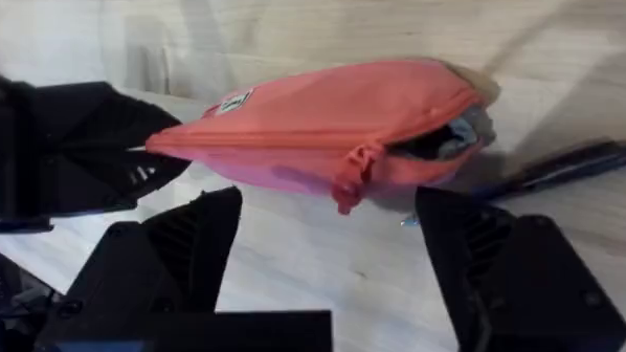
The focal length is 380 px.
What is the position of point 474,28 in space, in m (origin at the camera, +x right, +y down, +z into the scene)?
(0.098, -0.090, 0.228)

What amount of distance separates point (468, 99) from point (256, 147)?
11.9cm

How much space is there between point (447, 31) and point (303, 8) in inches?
4.39

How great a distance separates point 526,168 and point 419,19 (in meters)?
0.116

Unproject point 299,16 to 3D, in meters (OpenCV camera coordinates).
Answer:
(-0.010, -0.122, 0.291)

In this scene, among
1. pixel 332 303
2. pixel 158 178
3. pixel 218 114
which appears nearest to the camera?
pixel 218 114

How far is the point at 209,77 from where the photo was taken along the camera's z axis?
1.172 ft

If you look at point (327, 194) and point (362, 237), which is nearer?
point (327, 194)

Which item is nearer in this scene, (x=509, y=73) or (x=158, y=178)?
(x=509, y=73)

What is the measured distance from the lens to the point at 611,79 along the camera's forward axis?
19.8 cm

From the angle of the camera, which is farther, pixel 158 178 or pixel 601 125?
pixel 158 178

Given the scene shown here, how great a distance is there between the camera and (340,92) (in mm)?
219

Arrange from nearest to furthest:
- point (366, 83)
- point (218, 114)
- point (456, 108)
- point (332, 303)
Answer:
point (456, 108) → point (366, 83) → point (218, 114) → point (332, 303)

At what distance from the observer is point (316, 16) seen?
0.283 meters

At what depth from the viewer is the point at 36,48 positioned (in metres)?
0.516

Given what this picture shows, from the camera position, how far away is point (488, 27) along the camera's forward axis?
0.735 feet

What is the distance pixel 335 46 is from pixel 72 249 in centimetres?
53.8

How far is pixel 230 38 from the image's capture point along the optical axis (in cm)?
33.3

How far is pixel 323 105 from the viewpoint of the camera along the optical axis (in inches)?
8.55

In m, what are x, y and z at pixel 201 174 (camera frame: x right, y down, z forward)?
(-0.114, -0.002, 0.396)

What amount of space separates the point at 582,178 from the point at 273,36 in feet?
0.782

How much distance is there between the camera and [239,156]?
0.768 ft

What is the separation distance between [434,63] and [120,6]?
34.4cm
